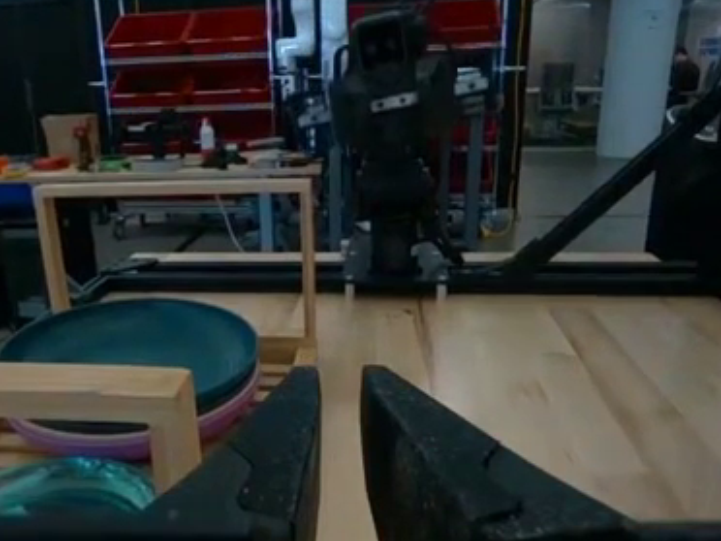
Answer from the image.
What's the range from the camera to the point at (656, 82) (cm)?
Answer:
It's 492.5 cm away.
What's the range from the camera to the point at (706, 427) (cm)?
Answer:
It's 48.2 cm away.
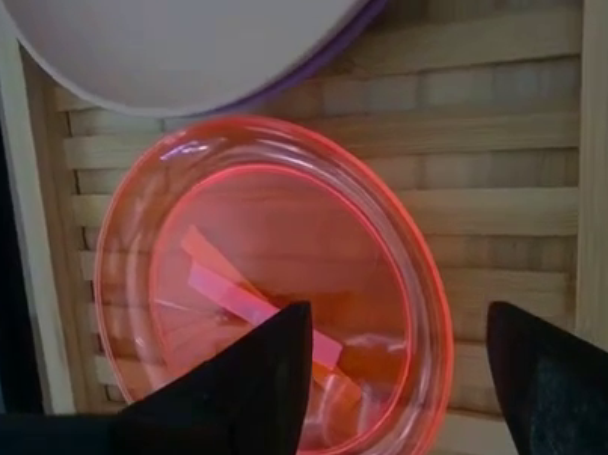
What's the range from the camera to the point at (103, 362) (cm)?
Answer:
It's 24.7 cm away.
What's the range from the camera to the point at (196, 184) (cm)?
Answer:
It's 20.0 cm away.
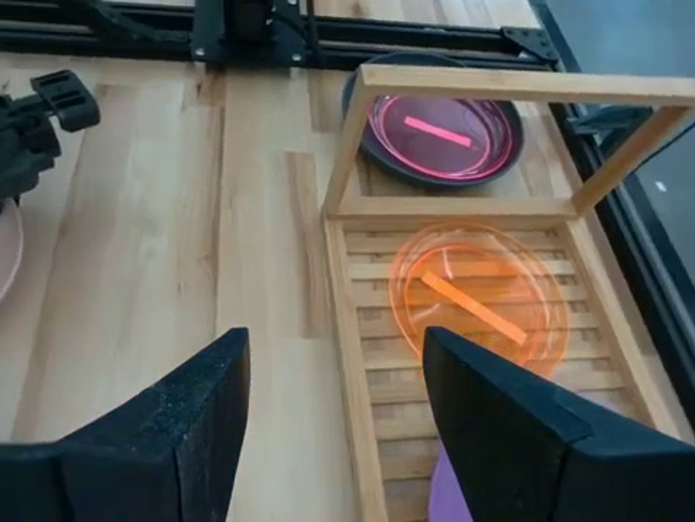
What's the range from the camera to the point at (526, 142) (cm)?
Answer:
It's 56.1 cm away.
What's the range from the camera to the point at (348, 251) (cm)?
Answer:
It's 43.0 cm away.
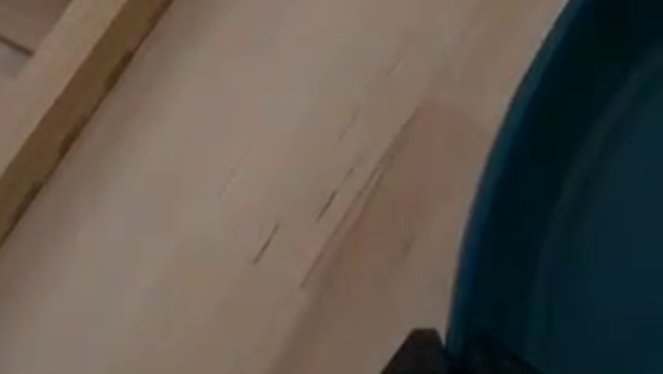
What's the range from the camera to the point at (245, 200) (cm)?
Answer:
It's 22.6 cm away.
What's the range from the camera to the point at (391, 338) (cm)?
Answer:
It's 20.4 cm away.
